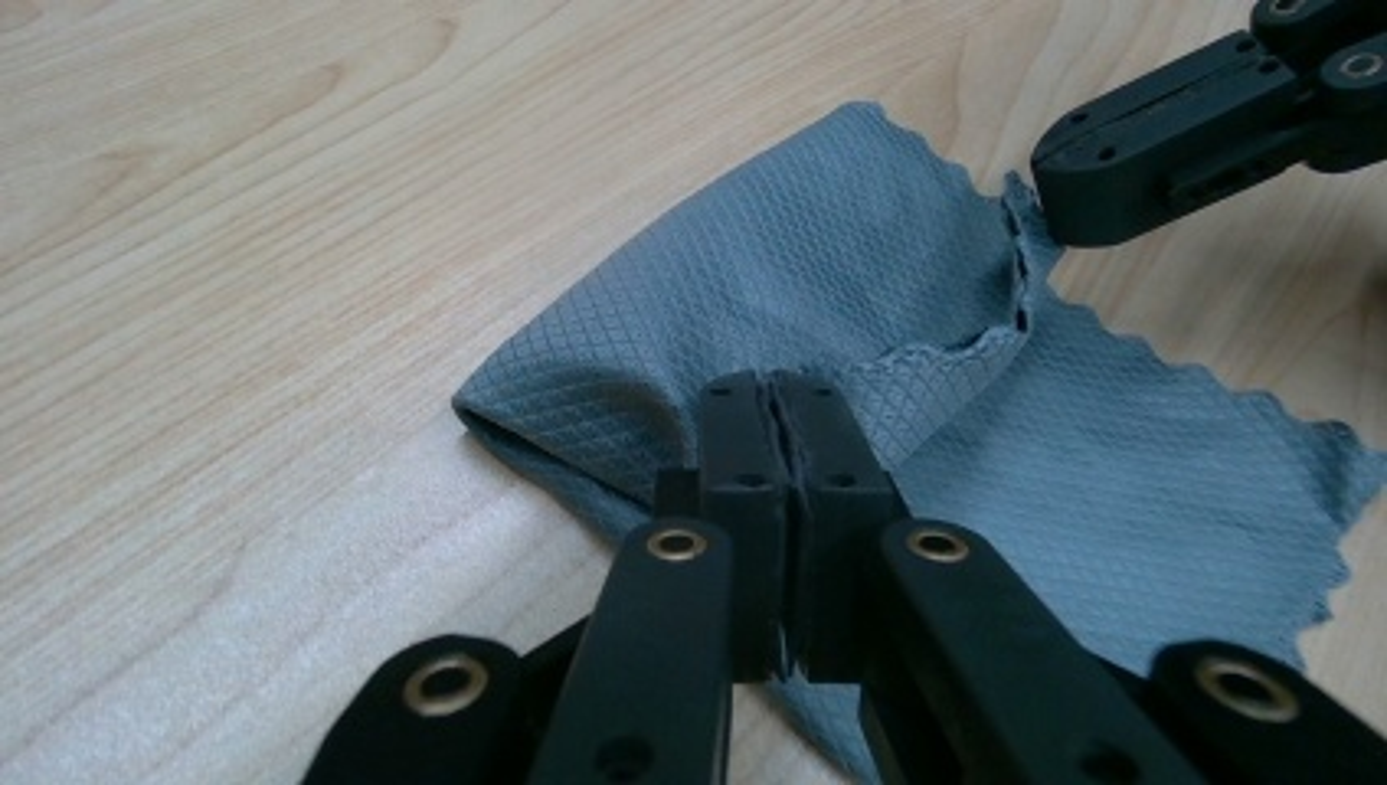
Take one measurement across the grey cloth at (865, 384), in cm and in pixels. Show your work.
Real size ≈ 14.5 cm
Edge pixels: (613, 255), (1321, 617)
Apparent size = √((1321 - 613)² + (617 - 255)²) = 795 px
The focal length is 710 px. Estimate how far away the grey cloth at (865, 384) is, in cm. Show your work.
Depth = focal length · real size / apparent size = 710 · 14.5 / 795 = 12.9 cm
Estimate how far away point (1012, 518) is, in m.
0.128
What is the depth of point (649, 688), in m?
0.054
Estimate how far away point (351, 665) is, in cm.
10.8
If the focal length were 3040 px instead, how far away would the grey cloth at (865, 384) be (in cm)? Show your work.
Depth = focal length · real size / apparent size = 3040 · 14.5 / 795 = 55.4 cm
